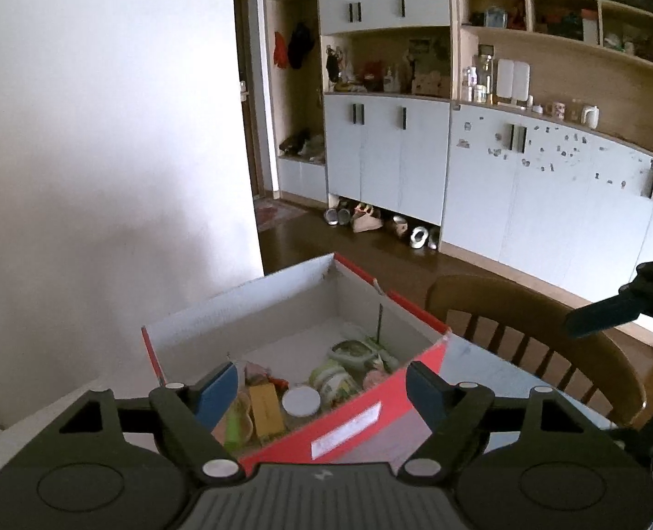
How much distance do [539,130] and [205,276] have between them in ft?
5.644

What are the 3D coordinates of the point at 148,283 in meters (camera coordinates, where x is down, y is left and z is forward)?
(0.059, 0.613, 1.076)

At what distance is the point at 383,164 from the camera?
222.7cm

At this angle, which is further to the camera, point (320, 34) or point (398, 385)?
point (320, 34)

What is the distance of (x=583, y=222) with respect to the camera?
4.667ft

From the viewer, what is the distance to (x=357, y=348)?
43.0 centimetres

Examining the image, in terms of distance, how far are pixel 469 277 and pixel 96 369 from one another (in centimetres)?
120.4

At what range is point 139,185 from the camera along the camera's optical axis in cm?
94.6

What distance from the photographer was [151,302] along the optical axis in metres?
1.104

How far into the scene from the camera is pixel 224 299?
0.408 metres

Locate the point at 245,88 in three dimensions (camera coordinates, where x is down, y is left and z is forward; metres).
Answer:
(-1.550, 0.694, 2.684)

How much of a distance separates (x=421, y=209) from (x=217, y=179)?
142.3 cm

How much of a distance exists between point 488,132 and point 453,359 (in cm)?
162.5

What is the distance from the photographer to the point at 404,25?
1659 mm

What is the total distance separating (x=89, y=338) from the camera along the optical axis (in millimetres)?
948

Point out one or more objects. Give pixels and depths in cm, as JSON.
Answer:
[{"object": "yellow packet", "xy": [266, 408], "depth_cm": 34.4}, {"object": "white-lidded jar", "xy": [301, 401], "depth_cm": 31.3}, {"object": "wooden chair", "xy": [533, 328], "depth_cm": 50.9}, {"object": "green-labelled jar", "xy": [333, 378], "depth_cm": 36.8}, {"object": "red shoebox", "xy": [354, 431], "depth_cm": 30.7}]

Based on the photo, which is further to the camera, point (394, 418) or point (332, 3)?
point (332, 3)

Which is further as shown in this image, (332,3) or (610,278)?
(332,3)
